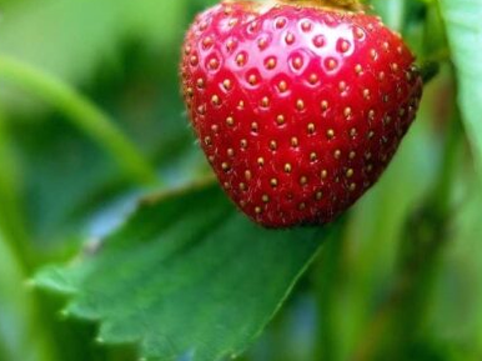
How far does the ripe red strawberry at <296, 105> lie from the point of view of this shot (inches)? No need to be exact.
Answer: 9 in
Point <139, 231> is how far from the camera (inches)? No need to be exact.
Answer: 10 in
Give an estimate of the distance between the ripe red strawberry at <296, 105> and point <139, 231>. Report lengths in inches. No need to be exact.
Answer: 2 in
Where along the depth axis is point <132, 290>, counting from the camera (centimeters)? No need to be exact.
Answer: 25 cm
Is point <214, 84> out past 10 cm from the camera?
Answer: yes
